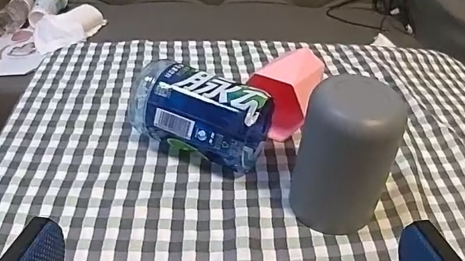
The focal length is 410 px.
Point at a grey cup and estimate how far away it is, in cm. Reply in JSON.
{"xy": [347, 153], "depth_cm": 24.9}
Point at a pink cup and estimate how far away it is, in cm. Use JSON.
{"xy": [291, 90], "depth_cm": 34.9}
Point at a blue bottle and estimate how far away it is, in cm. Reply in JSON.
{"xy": [203, 117], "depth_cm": 31.4}
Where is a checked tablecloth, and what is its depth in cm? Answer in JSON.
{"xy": [180, 250], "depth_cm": 27.2}
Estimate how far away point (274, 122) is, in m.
0.371
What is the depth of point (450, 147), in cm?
38.0
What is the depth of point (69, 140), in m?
0.360
